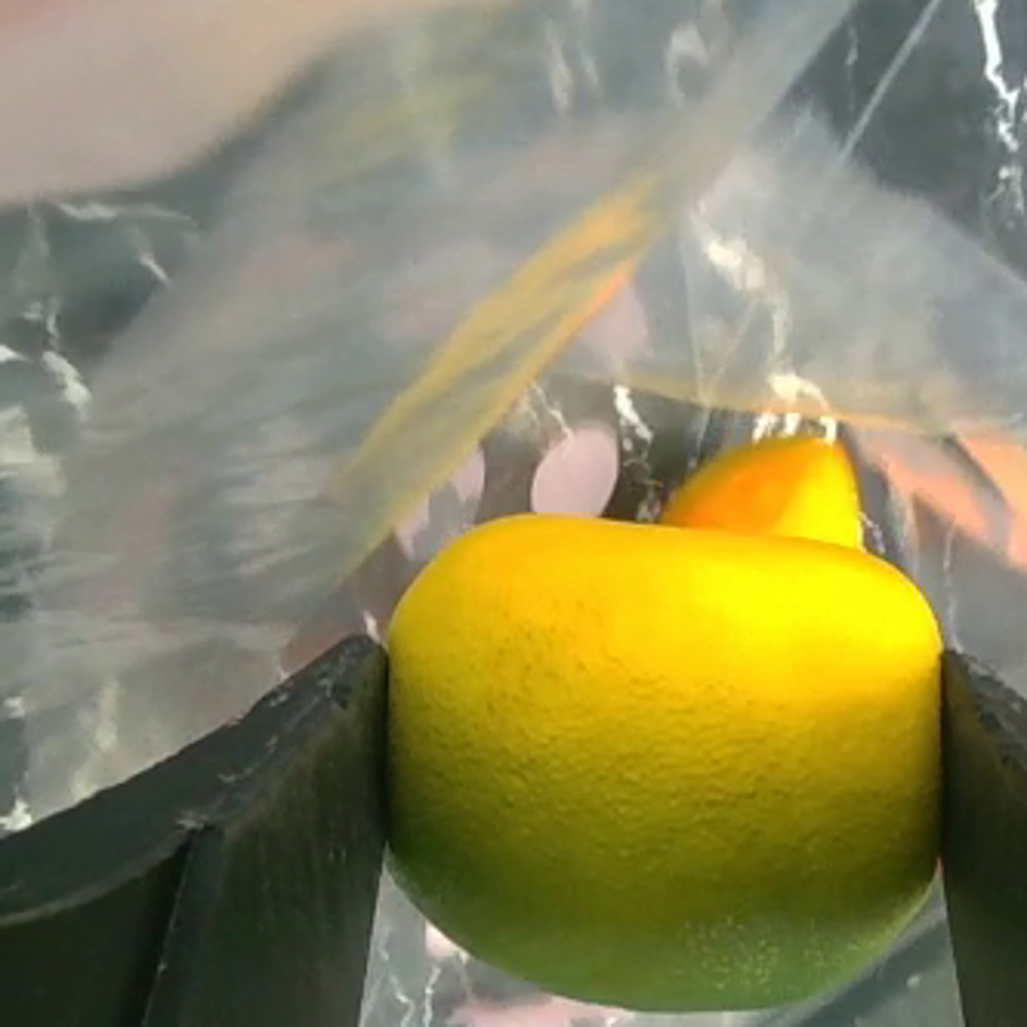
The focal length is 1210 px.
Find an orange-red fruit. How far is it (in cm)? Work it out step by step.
Position in the image: (766, 491)
Edges: (694, 474), (859, 495)
Span in the image = sqrt((859 - 694)**2 + (495 - 474)**2) = 166 px
True span ~ 4.0 cm
Depth = focal length * true span / span in the image = 1210 * 4.0 / 166 = 29.2 cm
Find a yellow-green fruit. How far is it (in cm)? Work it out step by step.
Position in the image: (664, 754)
Edges: (389, 757), (935, 771)
Span in the image = sqrt((935 - 389)**2 + (771 - 757)**2) = 546 px
True span ~ 5.9 cm
Depth = focal length * true span / span in the image = 1210 * 5.9 / 546 = 13.1 cm
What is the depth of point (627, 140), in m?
0.293
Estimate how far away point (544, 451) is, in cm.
28.3
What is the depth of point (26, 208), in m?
0.219
